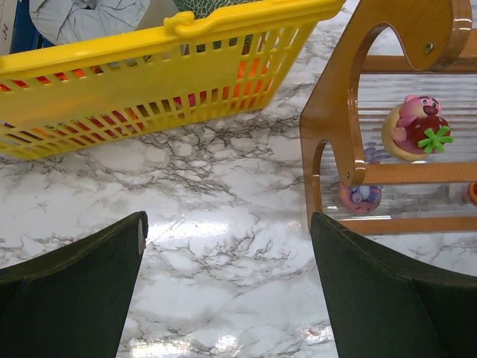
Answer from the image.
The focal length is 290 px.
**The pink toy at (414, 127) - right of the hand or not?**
Yes

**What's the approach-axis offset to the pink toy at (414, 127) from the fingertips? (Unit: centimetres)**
12.4

